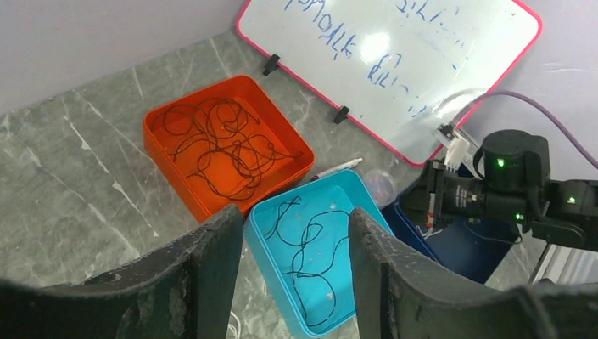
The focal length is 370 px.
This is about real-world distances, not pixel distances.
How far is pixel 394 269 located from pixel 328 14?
1.952 ft

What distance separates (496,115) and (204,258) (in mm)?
811

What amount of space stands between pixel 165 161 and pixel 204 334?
16.36 inches

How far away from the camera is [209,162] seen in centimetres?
54.4

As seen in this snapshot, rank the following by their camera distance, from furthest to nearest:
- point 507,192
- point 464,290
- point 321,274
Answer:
1. point 321,274
2. point 507,192
3. point 464,290

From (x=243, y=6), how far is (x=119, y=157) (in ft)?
1.144

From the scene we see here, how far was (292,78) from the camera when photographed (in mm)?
681

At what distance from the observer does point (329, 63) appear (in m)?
0.627

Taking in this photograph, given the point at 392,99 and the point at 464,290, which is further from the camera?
the point at 392,99

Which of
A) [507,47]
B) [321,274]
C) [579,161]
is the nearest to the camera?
[321,274]

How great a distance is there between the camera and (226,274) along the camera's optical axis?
0.121 m

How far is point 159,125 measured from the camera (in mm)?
532

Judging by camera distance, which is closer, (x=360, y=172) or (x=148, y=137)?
(x=148, y=137)

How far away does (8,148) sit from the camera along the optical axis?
0.470 m

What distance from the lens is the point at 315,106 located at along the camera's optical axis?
668 millimetres

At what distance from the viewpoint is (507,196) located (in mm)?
464

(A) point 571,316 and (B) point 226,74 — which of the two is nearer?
(A) point 571,316

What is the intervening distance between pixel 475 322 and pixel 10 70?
0.570 m

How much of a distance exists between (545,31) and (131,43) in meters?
0.690

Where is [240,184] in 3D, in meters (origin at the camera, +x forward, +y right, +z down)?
(0.546, -0.086, 0.023)

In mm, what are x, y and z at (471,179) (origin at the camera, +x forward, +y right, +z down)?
(503, 241, 14)

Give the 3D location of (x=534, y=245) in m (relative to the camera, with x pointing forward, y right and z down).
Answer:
(0.691, 0.457, 0.148)

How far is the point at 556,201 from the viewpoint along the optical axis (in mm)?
444
